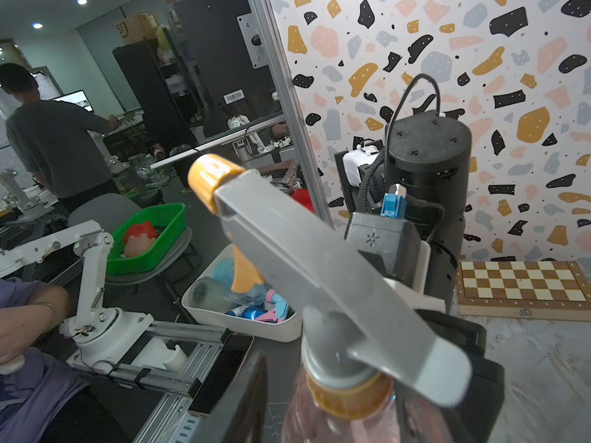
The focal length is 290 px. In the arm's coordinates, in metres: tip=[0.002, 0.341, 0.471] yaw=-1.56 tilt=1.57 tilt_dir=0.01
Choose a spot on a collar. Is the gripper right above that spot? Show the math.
Collar: pixel (348, 395)
Going straight down, the gripper lands at: (333, 364)
Gap right in the image ≈ 0.005 m
Gap up in the image ≈ -0.012 m
Image right, in the arm's axes = (cos(yaw), sin(yaw)) = (cos(-1.56), sin(-1.56)) = (0.011, -1.000)
Image up, in the arm's axes = (-sin(yaw), cos(yaw)) = (1.000, 0.011)
Move = gap right * image right + gap up * image up = 0.005 * (0.011, -1.000) + (-0.012) * (1.000, 0.011) = (-0.012, -0.005) m
Target = tip + move = (0.002, 0.341) + (-0.012, -0.005) = (-0.010, 0.336) m
Length of the move = sqrt((-0.012)^2 + (-0.005)^2) = 0.013 m
Lined up (within 0.02 m)? 0.013 < 0.02, so yes
